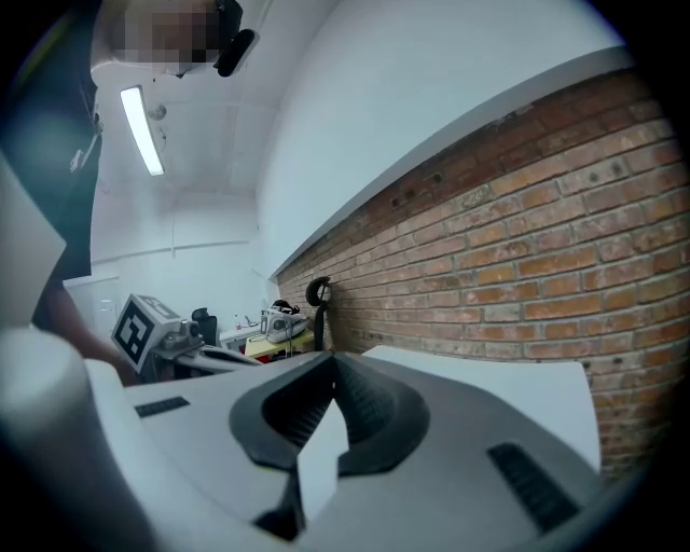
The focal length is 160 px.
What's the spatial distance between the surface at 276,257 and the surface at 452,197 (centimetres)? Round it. 158
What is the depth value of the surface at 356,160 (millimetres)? 553
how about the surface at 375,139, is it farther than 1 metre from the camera No
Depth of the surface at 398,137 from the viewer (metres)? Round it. 0.40
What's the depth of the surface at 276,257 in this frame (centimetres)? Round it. 161
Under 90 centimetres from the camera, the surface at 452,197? Yes
